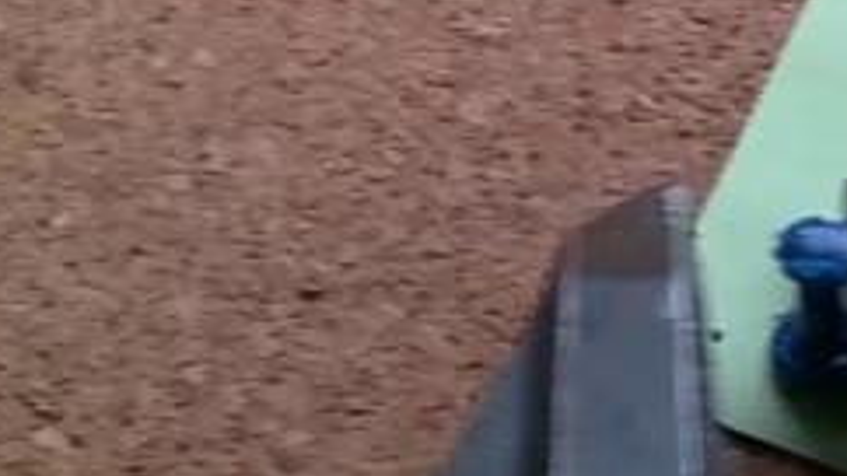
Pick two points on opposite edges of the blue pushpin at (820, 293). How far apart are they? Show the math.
Physical size: about 1.3 cm
Edges: (820, 218), (820, 397)
Apparent size = 397 - 218 = 179 px
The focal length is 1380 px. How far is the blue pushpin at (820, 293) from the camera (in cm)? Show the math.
Depth = focal length * physical size / apparent size = 1380 * 1.3 / 179 = 10.0 cm
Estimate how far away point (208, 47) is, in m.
0.123
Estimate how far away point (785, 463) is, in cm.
9.6
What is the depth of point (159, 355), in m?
0.105
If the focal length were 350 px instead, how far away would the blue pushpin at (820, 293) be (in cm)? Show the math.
Depth = focal length * physical size / apparent size = 350 * 1.3 / 179 = 2.5 cm
